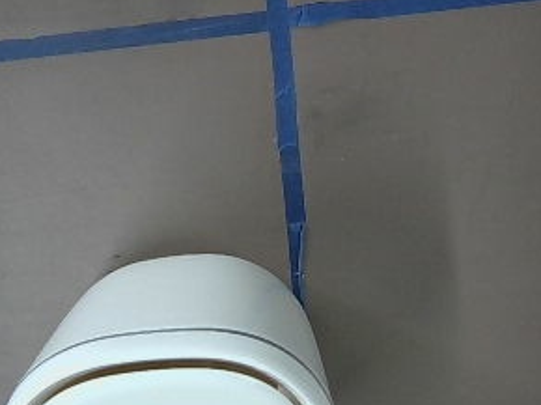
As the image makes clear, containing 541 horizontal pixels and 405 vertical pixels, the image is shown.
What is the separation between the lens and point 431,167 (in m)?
0.430

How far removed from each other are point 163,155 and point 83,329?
0.115 metres

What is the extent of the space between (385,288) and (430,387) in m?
0.061

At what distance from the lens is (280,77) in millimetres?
417

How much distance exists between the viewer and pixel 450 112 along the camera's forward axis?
42.3 cm

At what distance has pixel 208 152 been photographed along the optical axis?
42.5cm

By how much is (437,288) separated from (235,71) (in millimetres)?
151

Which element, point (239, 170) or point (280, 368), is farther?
point (239, 170)

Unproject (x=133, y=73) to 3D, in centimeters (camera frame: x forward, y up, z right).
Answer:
(41.5, 6.2, -6.6)

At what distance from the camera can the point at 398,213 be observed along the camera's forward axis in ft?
1.427

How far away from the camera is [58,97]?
417mm

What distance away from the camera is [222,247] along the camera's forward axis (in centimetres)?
43.7

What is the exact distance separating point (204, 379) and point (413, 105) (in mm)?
184

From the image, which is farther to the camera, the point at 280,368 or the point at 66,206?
the point at 66,206

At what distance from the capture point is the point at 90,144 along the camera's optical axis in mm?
422

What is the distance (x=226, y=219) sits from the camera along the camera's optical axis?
1.423 ft

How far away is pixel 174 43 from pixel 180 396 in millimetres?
178

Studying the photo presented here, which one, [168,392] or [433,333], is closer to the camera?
[168,392]

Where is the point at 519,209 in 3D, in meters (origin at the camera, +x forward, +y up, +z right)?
(0.436, -0.004, 0.125)

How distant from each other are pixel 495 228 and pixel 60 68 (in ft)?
0.753

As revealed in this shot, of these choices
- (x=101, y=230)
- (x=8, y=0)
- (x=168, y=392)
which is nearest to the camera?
(x=168, y=392)

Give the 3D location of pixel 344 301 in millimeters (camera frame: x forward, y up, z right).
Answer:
(446, -51, 38)

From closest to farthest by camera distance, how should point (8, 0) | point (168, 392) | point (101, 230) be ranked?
1. point (168, 392)
2. point (8, 0)
3. point (101, 230)
